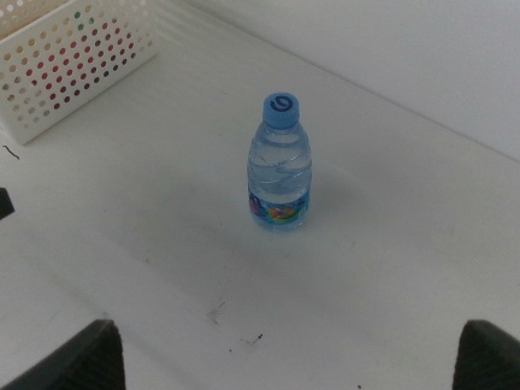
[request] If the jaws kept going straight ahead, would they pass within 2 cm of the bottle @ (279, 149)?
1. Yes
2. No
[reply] 2.
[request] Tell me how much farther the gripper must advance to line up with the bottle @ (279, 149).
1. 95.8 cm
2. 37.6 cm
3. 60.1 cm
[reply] 2.
